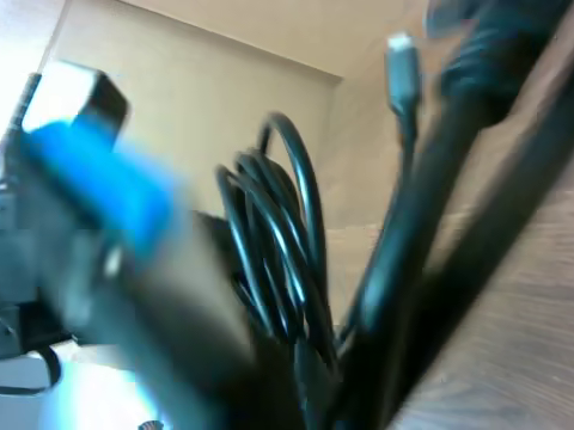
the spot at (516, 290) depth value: 31 cm
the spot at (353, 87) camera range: 84 cm
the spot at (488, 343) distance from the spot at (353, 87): 64 cm
